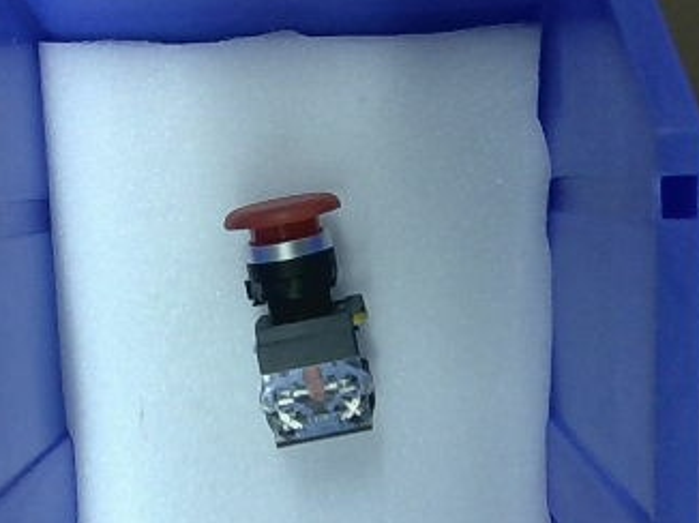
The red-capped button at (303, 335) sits 32 cm from the camera.
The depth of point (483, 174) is 34 cm.
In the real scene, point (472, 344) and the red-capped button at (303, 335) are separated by 7 cm, point to point.
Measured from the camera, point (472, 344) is 35 cm away.
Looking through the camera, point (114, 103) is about 34 cm away.
